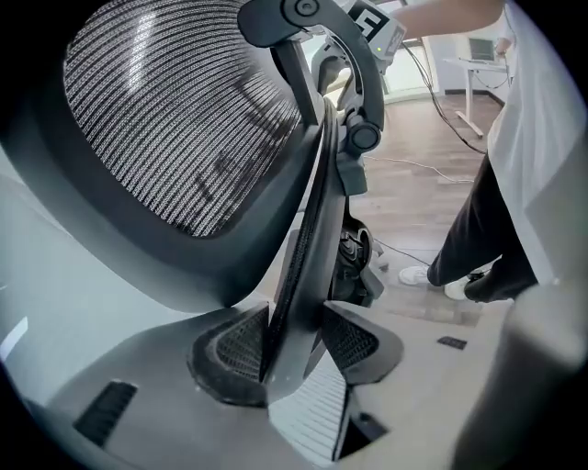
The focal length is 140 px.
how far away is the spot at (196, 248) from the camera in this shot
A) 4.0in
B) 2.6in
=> B) 2.6in
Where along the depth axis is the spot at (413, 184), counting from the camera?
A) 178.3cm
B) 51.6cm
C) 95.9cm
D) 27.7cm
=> C) 95.9cm
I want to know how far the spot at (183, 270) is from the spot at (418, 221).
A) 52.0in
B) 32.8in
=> A) 52.0in
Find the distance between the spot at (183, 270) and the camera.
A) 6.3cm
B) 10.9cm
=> A) 6.3cm
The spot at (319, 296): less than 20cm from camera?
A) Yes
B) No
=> A) Yes
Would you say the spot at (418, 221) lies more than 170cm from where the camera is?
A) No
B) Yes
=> A) No
